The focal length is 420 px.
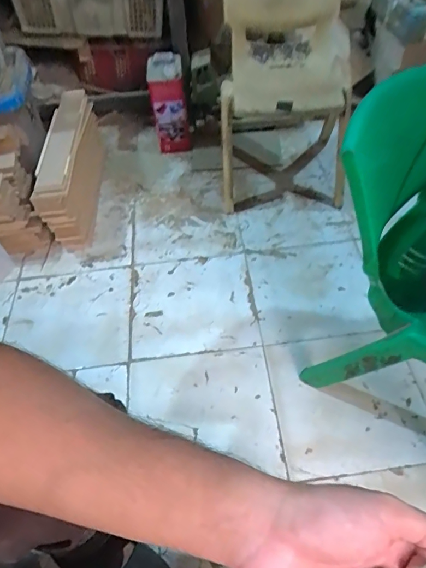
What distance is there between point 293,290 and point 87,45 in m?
1.114

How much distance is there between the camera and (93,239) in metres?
1.195

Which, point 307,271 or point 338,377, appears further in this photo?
point 307,271

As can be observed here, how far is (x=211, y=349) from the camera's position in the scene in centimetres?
94.0

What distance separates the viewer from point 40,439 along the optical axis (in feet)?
0.808

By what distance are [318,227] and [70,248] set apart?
0.695m

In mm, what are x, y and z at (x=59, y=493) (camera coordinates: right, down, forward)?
(-87, 119, 235)

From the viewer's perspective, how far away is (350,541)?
0.202 metres

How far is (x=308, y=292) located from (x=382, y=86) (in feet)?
1.740

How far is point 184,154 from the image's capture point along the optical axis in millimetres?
1488

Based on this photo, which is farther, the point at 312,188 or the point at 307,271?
the point at 312,188

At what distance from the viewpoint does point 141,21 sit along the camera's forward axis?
1.389 meters

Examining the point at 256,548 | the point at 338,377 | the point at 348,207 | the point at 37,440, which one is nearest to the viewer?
the point at 256,548

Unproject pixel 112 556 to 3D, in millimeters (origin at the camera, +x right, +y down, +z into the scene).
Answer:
(-152, 412, 615)

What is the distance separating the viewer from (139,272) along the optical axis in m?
1.118

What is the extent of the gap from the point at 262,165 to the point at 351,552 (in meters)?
1.290

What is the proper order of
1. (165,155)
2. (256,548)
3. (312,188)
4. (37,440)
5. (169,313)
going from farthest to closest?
(165,155), (312,188), (169,313), (37,440), (256,548)

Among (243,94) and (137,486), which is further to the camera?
(243,94)

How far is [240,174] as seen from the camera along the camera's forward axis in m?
1.323

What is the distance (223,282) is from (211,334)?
159 mm

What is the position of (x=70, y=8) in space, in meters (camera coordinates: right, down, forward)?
(-0.422, -0.820, 1.332)

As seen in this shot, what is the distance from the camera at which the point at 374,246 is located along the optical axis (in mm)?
566

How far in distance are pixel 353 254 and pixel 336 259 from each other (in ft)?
0.160
